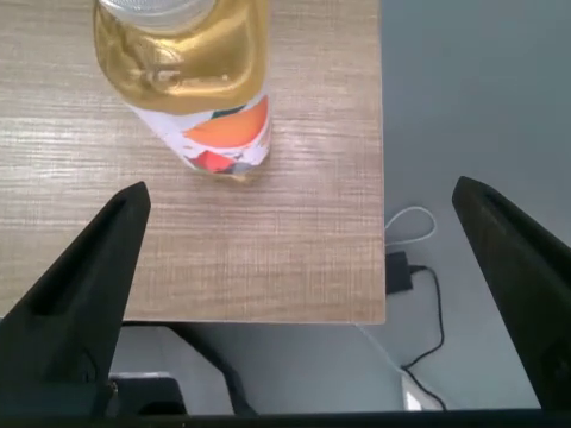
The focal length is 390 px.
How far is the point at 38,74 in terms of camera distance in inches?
10.95

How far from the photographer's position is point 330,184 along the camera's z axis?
271 mm

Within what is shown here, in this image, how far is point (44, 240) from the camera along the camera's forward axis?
0.26m

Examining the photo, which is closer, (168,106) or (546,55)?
(168,106)

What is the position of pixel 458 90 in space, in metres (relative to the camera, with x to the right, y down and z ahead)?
(0.480, -0.343, 1.094)

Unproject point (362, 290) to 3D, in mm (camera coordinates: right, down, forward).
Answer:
(51, 51, 261)

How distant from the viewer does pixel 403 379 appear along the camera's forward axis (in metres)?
0.97

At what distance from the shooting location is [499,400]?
0.98 metres

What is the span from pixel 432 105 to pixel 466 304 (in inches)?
21.36

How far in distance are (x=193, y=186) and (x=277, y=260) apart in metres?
0.08

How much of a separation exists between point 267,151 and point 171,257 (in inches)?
3.80

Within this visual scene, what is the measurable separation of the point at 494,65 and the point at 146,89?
1.23 metres

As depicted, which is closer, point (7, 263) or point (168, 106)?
point (168, 106)

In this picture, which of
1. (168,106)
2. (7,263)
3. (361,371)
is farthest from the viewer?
(361,371)

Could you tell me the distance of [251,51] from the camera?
12.4cm

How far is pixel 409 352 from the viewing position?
38.88 inches

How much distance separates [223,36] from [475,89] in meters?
1.16

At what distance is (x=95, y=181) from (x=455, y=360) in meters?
0.99

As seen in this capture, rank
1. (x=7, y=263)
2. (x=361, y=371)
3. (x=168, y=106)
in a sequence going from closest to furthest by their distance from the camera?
(x=168, y=106)
(x=7, y=263)
(x=361, y=371)

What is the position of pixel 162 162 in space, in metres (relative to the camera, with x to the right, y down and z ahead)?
(-0.087, -0.037, 0.270)

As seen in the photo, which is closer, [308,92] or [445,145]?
[308,92]

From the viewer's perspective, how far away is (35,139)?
272 mm

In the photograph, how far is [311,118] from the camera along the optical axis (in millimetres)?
278
